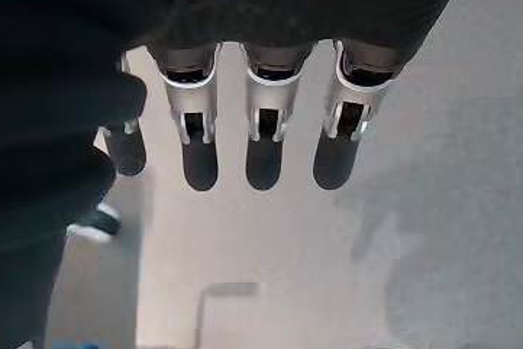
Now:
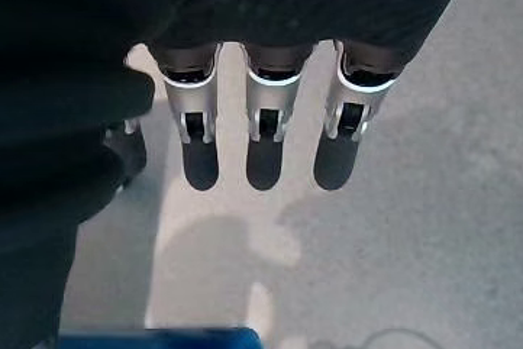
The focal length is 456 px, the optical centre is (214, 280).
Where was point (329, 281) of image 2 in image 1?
[255, 288]
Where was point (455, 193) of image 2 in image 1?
[337, 215]
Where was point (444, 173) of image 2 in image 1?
[328, 201]
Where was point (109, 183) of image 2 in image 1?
on the gripper
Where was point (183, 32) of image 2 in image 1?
on the gripper
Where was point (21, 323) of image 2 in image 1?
on the gripper
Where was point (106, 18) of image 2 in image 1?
on the gripper
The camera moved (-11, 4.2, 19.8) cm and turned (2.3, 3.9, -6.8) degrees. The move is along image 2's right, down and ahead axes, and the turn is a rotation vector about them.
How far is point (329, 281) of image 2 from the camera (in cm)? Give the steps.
Same point in image 1: (255, 288)
Lens distortion: small
Without the rotation = (255, 288) rotated by (-2.3, -3.9, 6.8) degrees = (222, 309)
Parallax in x = 222 - 329 = -107 px
Pixels from centre = 222 - 214 = 8 px
Depth = (focal length * move right - pixels from centre * move ahead) / parallax = (456 * (-11) - 8 * 19.8) / (-107) = (-5016 - 158.4) / (-107) = -5174.4 / (-107) = 48.4 cm
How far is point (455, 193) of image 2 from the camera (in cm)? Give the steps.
Same point in image 1: (337, 215)
Lens distortion: small
Without the rotation = (337, 215) rotated by (-2.3, -3.9, 6.8) degrees = (309, 247)
Parallax in x = 309 - 455 = -146 px
Pixels from centre = 309 - 214 = 95 px
Depth = (focal length * move right - pixels from centre * move ahead) / parallax = (456 * (-11) - 95 * 19.8) / (-146) = (-5016 - 1881) / (-146) = -6897 / (-146) = 47.2 cm
